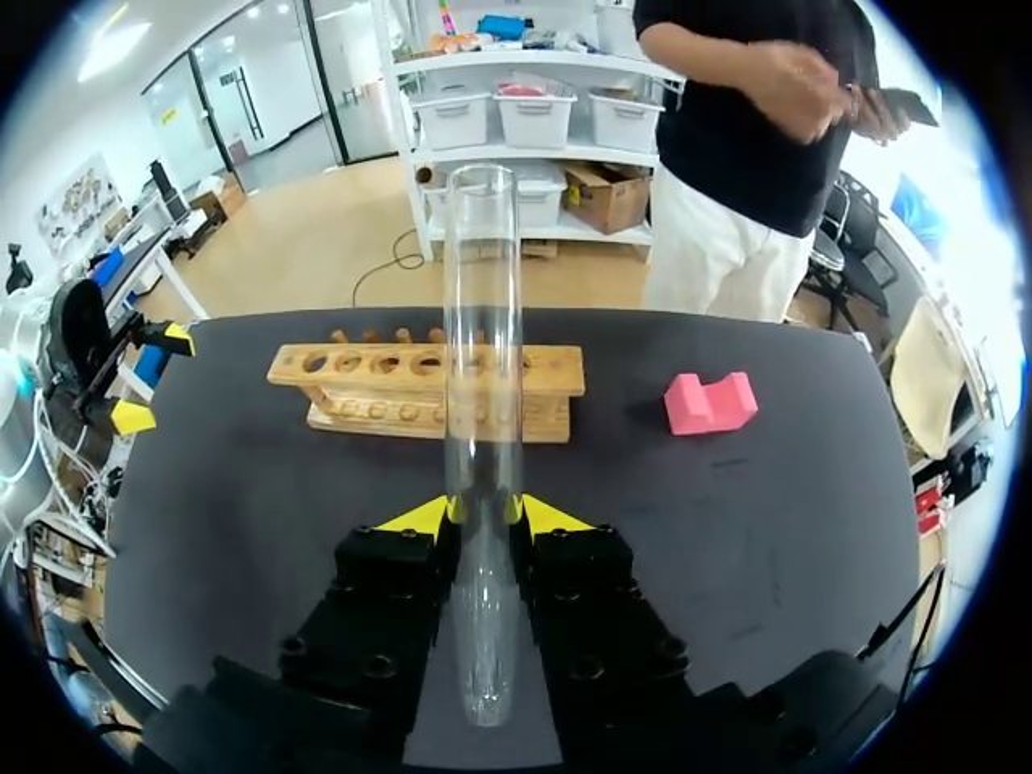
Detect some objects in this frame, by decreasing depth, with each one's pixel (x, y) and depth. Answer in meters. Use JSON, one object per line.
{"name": "cardboard box", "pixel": [529, 249], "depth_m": 1.568}
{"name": "white plastic bin", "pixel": [436, 194], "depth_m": 1.336}
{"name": "white plastic bin", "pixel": [542, 186], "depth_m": 1.284}
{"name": "cardboard box", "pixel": [611, 199], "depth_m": 1.254}
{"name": "white plastic bin", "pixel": [452, 116], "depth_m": 1.011}
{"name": "white plastic bin", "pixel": [529, 121], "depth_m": 0.995}
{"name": "white plastic bin", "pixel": [618, 123], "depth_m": 0.993}
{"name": "pink block", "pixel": [726, 405], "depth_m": 0.257}
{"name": "wooden test tube rack", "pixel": [308, 352], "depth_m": 0.241}

